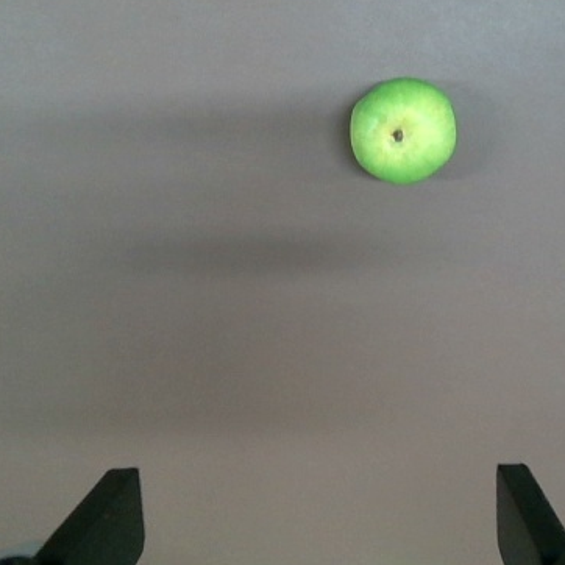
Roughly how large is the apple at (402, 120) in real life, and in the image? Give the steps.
Actual size ≈ 7.3 cm
Edges: (402, 78), (402, 183)
Apparent size = 183 − 78 = 105 px
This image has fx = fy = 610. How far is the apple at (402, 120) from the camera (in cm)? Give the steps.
Depth = focal length × actual size / apparent size = 610 × 7.3 / 105 = 42.4 cm
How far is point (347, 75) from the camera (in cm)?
47.3
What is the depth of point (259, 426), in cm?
57.7
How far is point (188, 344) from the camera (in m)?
0.552
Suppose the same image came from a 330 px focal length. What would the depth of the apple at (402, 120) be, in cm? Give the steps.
Depth = focal length × actual size / apparent size = 330 × 7.3 / 105 = 22.9 cm
